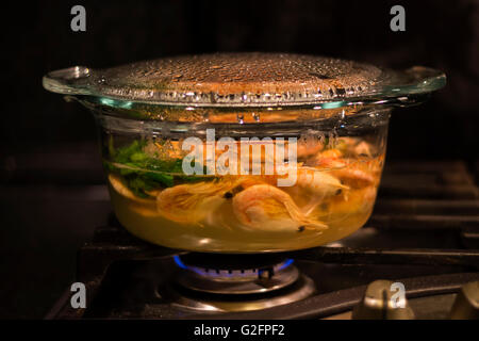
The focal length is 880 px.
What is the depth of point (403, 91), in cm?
60.2
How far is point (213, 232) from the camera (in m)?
0.606
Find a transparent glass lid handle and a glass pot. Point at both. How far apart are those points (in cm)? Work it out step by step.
Transparent glass lid handle: at (69, 81), depth: about 63.4 cm
Glass pot: at (242, 146), depth: about 58.9 cm
Gap in the image plane: about 13.3 cm
Depth gap = 63.4 - 58.9 = 4.5 cm
Total distance = sqrt(gap in the image plane^2 + depth gap^2) = sqrt(13.3^2 + 4.5^2) = 14.0 cm
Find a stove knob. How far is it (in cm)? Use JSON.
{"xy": [382, 304], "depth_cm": 51.6}
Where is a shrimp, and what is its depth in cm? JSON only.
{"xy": [270, 210], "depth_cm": 59.2}
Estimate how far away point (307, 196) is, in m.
0.600
